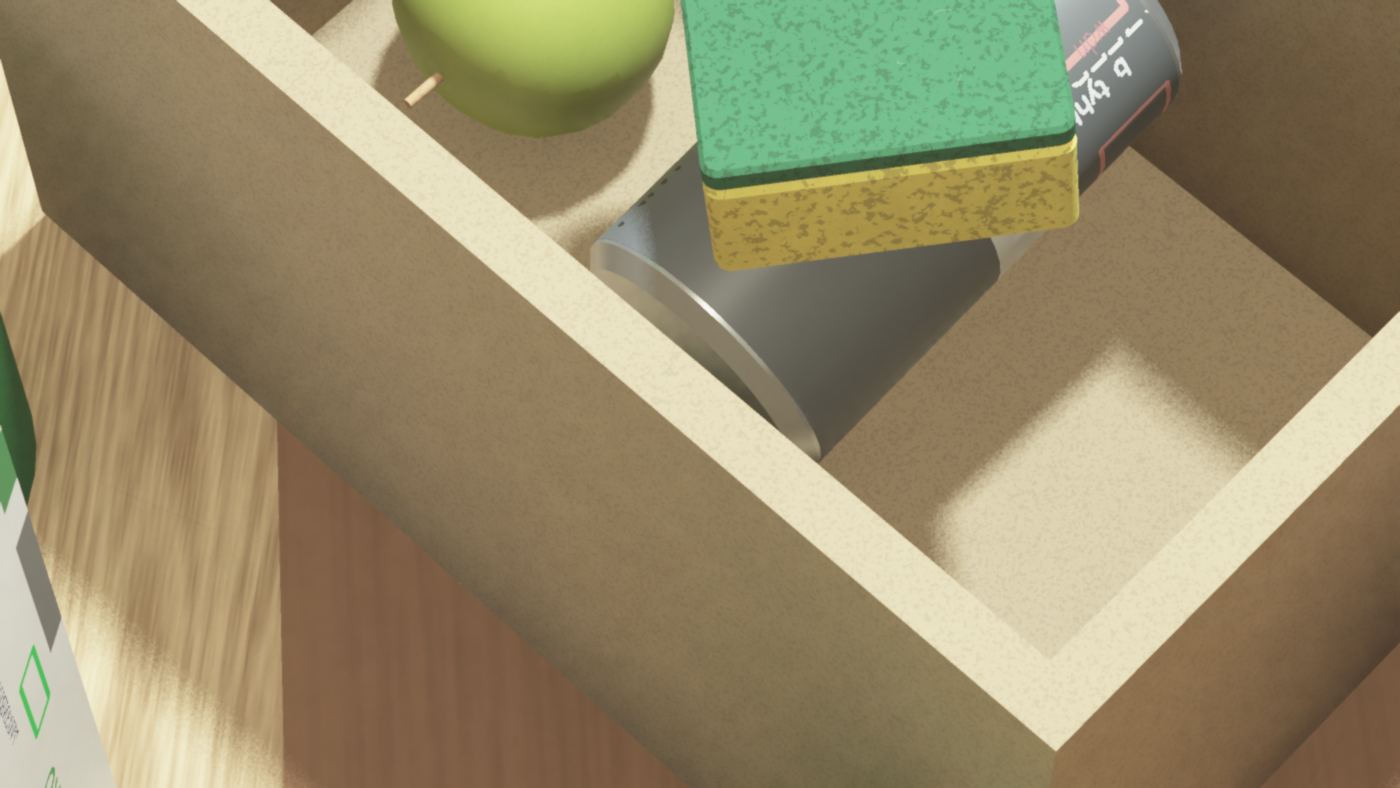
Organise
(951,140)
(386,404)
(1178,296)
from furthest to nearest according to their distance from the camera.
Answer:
(1178,296) > (386,404) > (951,140)

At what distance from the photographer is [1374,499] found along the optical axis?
826 mm

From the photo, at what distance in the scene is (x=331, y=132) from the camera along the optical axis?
81.4 cm

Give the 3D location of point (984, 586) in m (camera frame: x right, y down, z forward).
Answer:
(0.063, 0.043, 0.954)

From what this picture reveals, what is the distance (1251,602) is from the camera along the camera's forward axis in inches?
31.52

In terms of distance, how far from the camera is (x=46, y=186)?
3.229 ft

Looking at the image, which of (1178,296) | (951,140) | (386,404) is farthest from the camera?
(1178,296)

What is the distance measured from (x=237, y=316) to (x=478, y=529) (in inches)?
2.96

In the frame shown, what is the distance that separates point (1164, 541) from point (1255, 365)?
50 mm

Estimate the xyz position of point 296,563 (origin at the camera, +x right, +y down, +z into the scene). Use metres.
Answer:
(-0.090, 0.038, 0.960)

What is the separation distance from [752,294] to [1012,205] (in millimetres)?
61

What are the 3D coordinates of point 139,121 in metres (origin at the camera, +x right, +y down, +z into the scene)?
(-0.118, -0.057, 0.898)

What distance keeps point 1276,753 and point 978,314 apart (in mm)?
129

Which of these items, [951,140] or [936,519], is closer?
[951,140]

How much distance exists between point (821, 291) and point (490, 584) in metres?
0.116

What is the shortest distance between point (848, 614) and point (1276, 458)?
83mm

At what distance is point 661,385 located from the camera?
78.9 cm

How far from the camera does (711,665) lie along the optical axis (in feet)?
2.839

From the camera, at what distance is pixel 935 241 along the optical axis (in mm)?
848

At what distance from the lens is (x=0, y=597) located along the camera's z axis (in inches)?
31.38

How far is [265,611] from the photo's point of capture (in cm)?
95.7

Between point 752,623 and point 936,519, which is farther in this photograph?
point 936,519

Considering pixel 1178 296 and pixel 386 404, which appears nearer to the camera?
pixel 386 404
